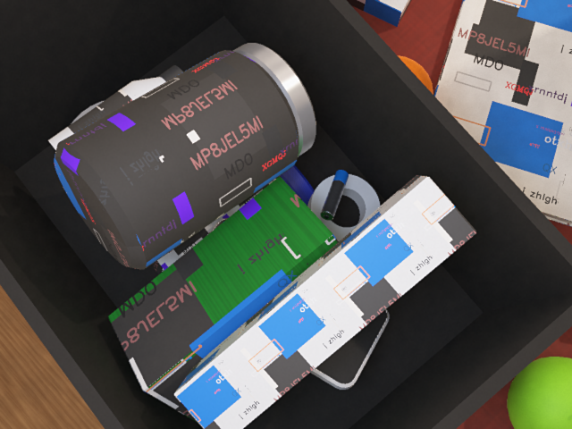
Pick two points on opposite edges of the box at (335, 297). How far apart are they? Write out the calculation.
Physical size ≈ 18.4 cm
Opposite edges: (195, 418), (449, 201)
Size in pixels = √((449 − 195)² + (418 − 201)²) = 334 px
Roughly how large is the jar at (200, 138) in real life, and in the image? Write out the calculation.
Physical size ≈ 15.4 cm
Opposite edges: (82, 218), (297, 75)
Size in pixels = √((297 − 82)² + (218 − 75)²) = 258 px
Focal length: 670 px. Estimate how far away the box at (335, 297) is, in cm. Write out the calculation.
Distance from the camera = focal length × physical size ÷ size in pixels = 670 × 18.4 ÷ 334 = 36.9 cm
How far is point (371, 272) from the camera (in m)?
0.362
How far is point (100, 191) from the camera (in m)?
0.345
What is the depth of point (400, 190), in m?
0.395
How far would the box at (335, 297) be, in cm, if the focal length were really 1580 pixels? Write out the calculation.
Distance from the camera = focal length × physical size ÷ size in pixels = 1580 × 18.4 ÷ 334 = 87.0 cm
